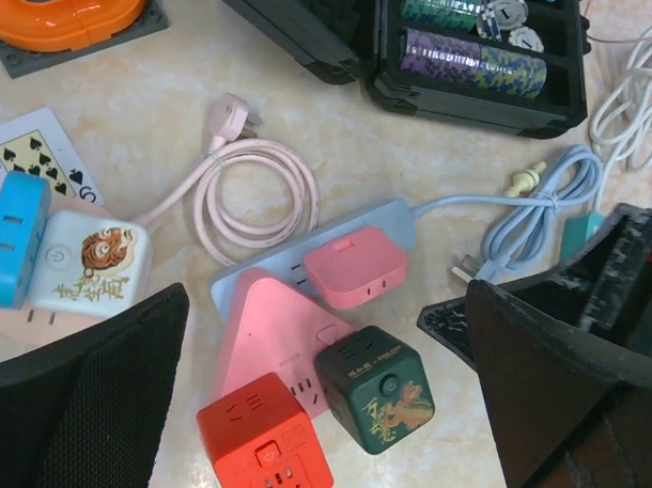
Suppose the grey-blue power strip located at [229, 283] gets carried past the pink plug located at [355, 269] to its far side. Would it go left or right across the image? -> Right.
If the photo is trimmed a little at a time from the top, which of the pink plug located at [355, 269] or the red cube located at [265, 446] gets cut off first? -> The pink plug.
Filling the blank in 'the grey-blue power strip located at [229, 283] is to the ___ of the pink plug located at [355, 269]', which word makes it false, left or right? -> Right.
